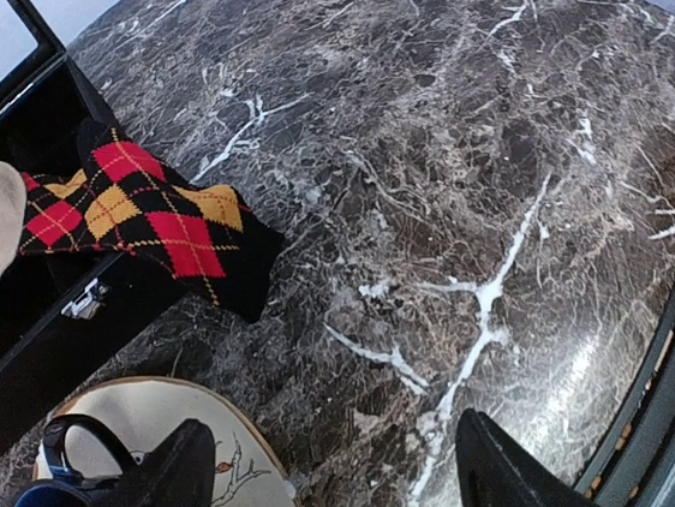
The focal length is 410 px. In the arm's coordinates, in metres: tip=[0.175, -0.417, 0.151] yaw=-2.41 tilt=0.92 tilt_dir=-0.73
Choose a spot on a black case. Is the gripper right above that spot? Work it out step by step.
Black case: pixel (67, 309)
Spot straight below the gripper: (368, 429)
Offset right in the picture ≈ -0.155 m
Offset up in the picture ≈ 0.053 m
Picture right, in the arm's axes = (cos(yaw), sin(yaw)) = (cos(-2.41), sin(-2.41)) = (-0.744, -0.668)
Picture up, in the arm's axes = (-sin(yaw), cos(yaw)) = (0.668, -0.744)
Move = offset right · picture right + offset up · picture up = -0.155 · (-0.744, -0.668) + 0.053 · (0.668, -0.744) = (0.151, 0.064) m
Target = tip + move = (0.175, -0.417) + (0.151, 0.064) = (0.326, -0.353) m
Distance to move = √(0.151² + 0.064²) = 0.164 m
Lined up (within 0.02 m)? 0.164 ≥ 0.02, so no
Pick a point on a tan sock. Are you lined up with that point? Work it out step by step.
Tan sock: pixel (1, 191)
Spot straight below the gripper: (368, 429)
Offset right in the picture ≈ -0.260 m
Offset up in the picture ≈ 0.142 m
Picture right, in the arm's axes = (cos(yaw), sin(yaw)) = (cos(-2.41), sin(-2.41)) = (-0.744, -0.668)
Picture up, in the arm's axes = (-sin(yaw), cos(yaw)) = (0.668, -0.744)
Move = offset right · picture right + offset up · picture up = -0.260 · (-0.744, -0.668) + 0.142 · (0.668, -0.744) = (0.288, 0.068) m
Target = tip + move = (0.175, -0.417) + (0.288, 0.068) = (0.463, -0.349) m
Distance to move = √(0.288² + 0.068²) = 0.296 m
Lined up (within 0.02 m)? 0.296 ≥ 0.02, so no
